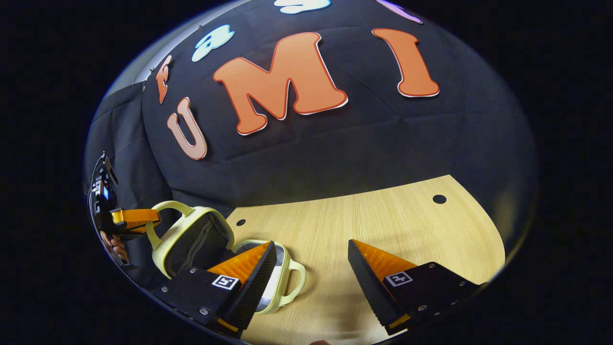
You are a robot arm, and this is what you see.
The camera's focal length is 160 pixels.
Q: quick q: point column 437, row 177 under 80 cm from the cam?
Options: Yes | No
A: Yes
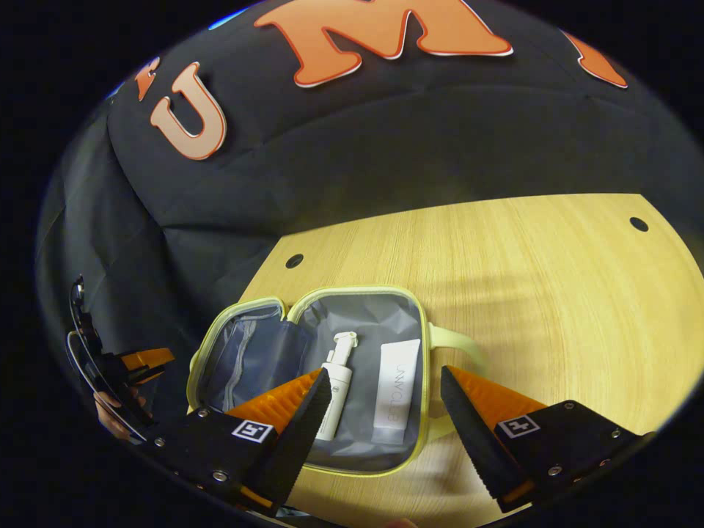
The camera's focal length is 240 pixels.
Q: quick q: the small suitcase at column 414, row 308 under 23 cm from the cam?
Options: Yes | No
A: No
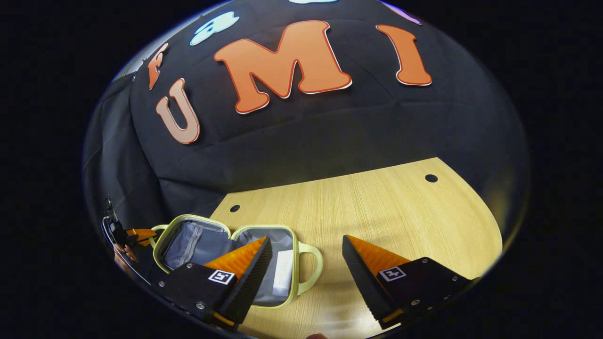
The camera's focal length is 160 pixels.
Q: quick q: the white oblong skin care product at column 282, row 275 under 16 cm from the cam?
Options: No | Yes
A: No
